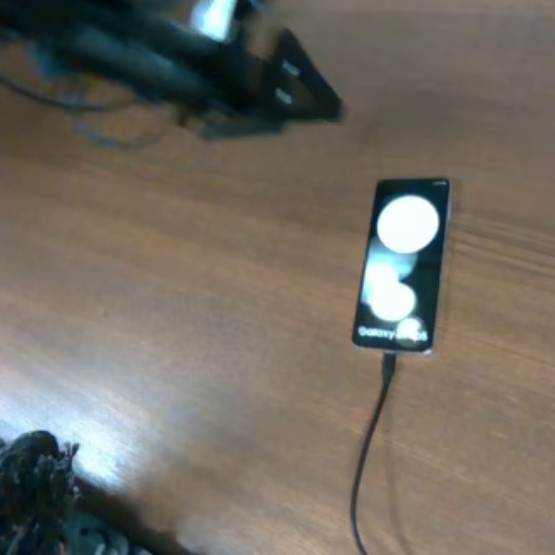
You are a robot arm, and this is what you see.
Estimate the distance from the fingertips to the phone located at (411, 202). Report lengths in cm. 42.8 cm.
